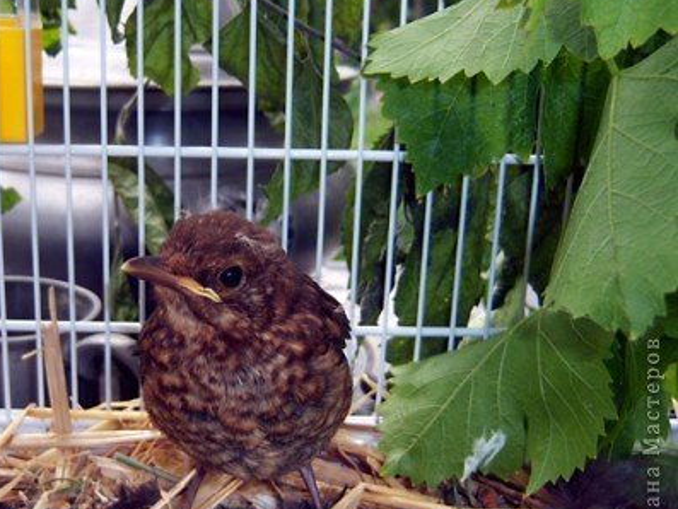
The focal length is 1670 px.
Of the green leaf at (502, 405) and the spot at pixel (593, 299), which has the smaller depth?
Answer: the spot at pixel (593, 299)
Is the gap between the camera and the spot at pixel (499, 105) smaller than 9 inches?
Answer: no
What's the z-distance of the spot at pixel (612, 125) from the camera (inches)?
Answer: 18.3 inches
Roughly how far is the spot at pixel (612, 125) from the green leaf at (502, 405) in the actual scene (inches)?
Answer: 3.9 inches
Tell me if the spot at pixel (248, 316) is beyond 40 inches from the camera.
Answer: no
